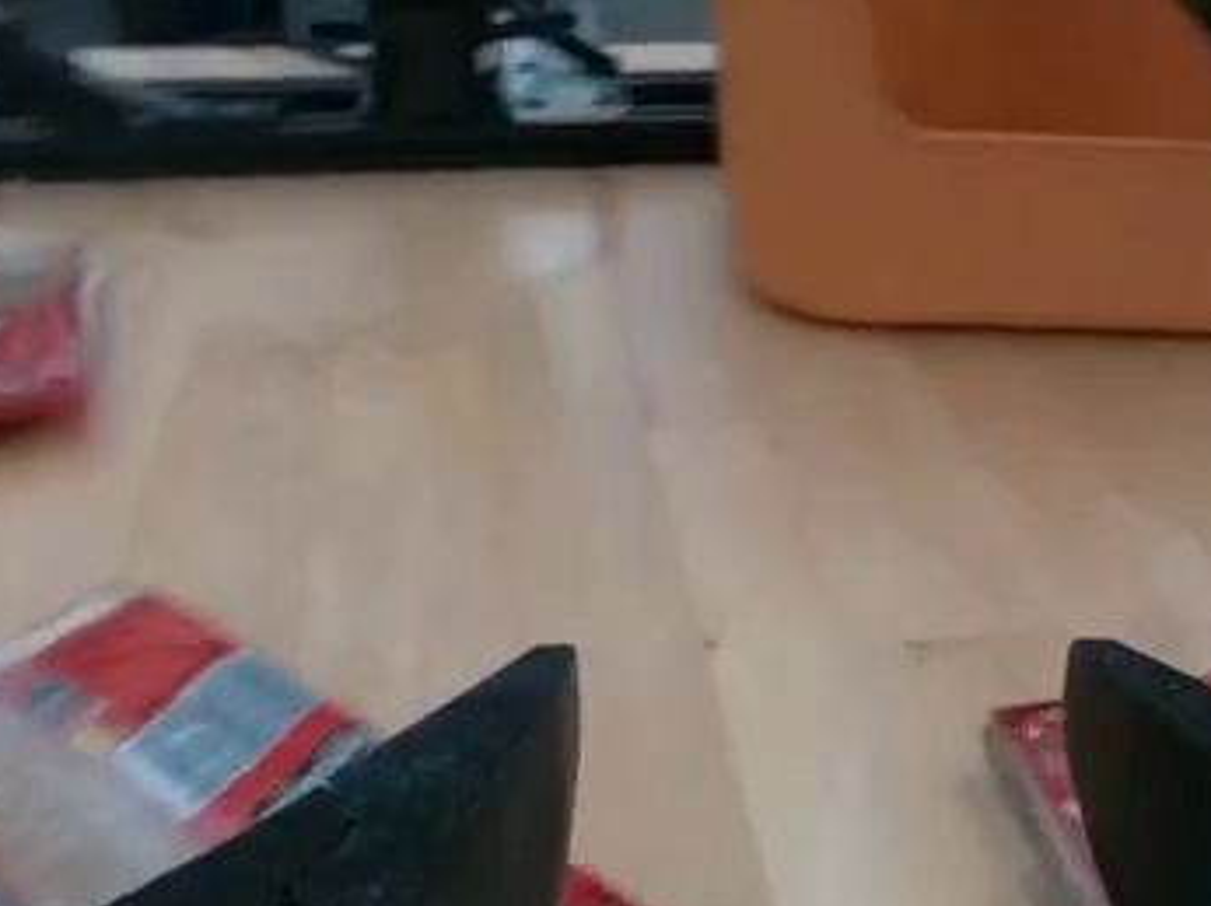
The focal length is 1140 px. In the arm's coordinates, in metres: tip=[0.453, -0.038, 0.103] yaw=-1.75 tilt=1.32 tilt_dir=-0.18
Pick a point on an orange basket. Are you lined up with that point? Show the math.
Orange basket: at (1020, 166)
Where the gripper would land if lowered vertically: below the picture
Gap right in the picture ≈ 0.086 m
Gap up in the picture ≈ 0.267 m
Picture right, in the arm's axes = (cos(yaw), sin(yaw)) = (cos(-1.75), sin(-1.75)) = (-0.178, -0.984)
Picture up, in the arm's axes = (-sin(yaw), cos(yaw)) = (0.984, -0.178)
Move = gap right × picture right + gap up × picture up = 0.086 × (-0.178, -0.984) + 0.267 × (0.984, -0.178) = (0.247, -0.132) m
New position = tip + move = (0.453, -0.038) + (0.247, -0.132) = (0.700, -0.170) m
Length of the move = √(0.247² + (-0.132)²) = 0.280 m
Lined up (within 0.02 m)? 0.280 ≥ 0.02, so no
